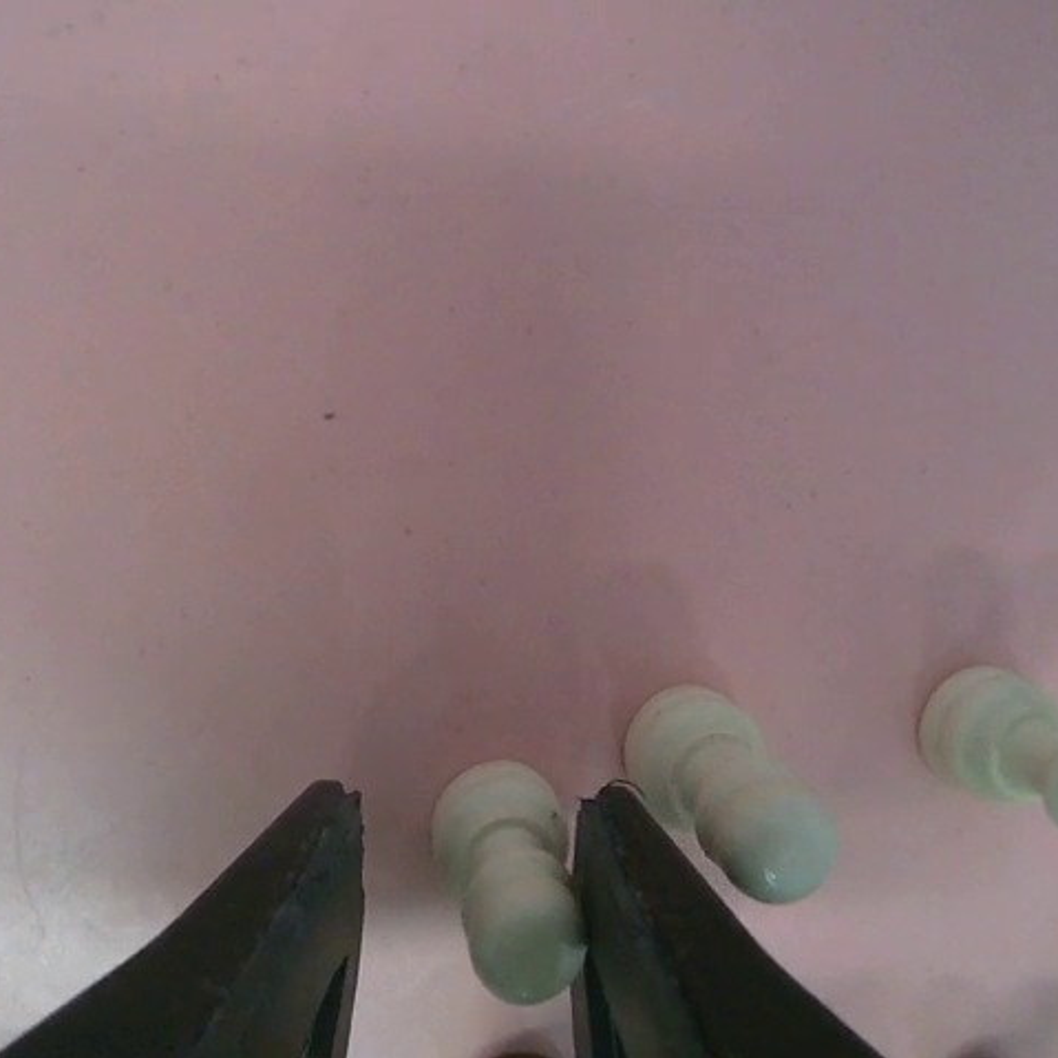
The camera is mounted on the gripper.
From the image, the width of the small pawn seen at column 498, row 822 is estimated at 1.1 cm.
